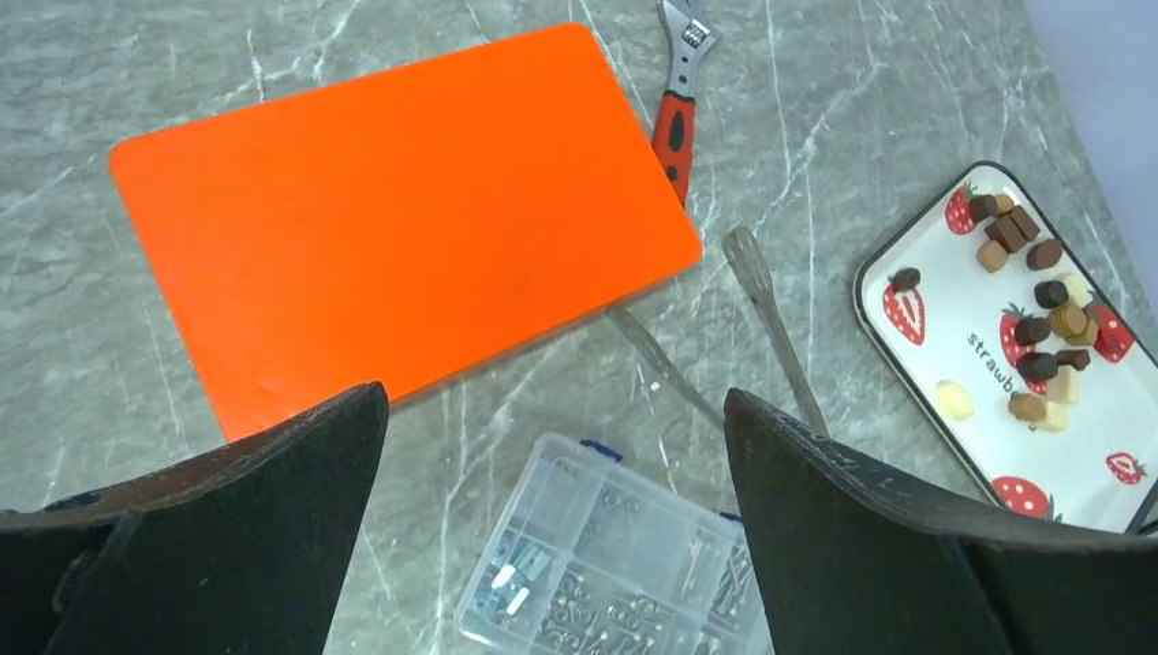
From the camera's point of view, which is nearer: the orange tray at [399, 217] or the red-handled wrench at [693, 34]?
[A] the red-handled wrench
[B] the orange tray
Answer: B
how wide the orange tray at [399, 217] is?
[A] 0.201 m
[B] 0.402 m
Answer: A
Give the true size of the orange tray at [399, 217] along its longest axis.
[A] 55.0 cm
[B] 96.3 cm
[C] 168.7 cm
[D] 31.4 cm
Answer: D
